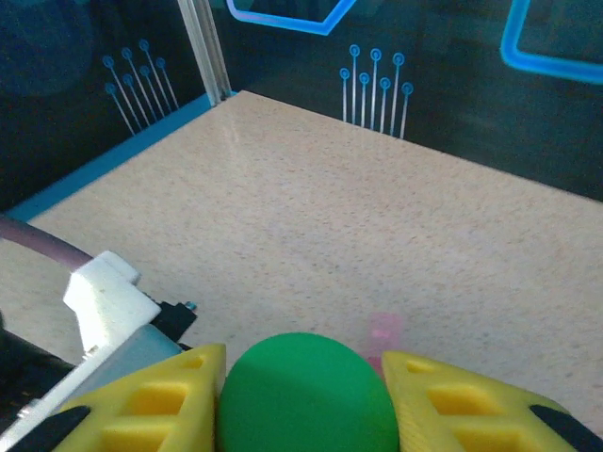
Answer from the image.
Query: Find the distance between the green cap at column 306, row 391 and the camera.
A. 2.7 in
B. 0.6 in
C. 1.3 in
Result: A.
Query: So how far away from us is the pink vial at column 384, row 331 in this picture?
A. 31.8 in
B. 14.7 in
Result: B.
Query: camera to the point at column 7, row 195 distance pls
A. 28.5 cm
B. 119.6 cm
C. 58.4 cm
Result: C.
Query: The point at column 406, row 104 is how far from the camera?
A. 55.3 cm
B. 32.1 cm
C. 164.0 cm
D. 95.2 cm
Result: A.
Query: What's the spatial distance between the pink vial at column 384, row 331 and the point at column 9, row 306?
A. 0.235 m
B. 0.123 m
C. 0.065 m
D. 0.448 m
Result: D.
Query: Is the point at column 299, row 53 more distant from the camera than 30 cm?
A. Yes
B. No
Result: A.
